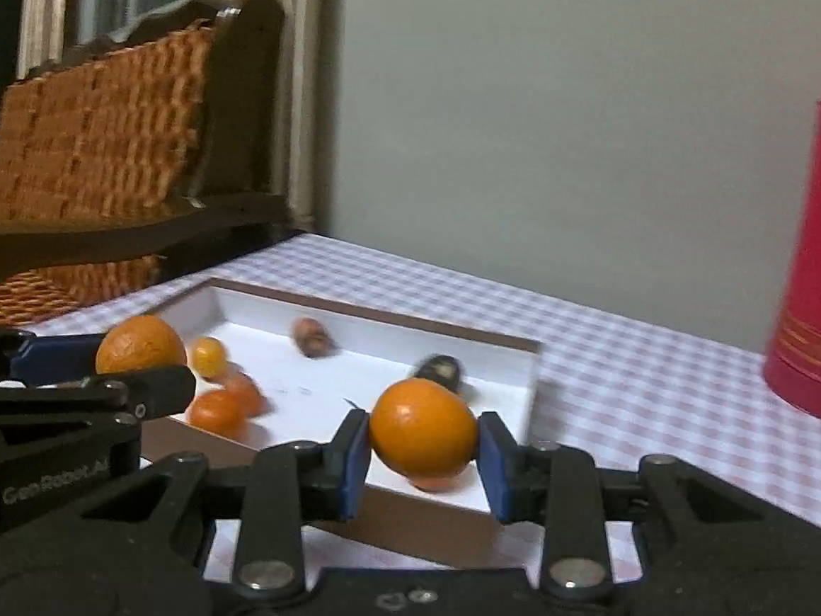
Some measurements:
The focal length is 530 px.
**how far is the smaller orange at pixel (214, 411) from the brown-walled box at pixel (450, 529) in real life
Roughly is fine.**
approximately 17 centimetres

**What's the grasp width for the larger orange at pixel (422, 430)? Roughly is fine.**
approximately 3 centimetres

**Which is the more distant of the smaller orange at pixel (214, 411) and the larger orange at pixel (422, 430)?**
the smaller orange

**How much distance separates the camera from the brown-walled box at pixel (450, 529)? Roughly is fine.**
approximately 24 centimetres

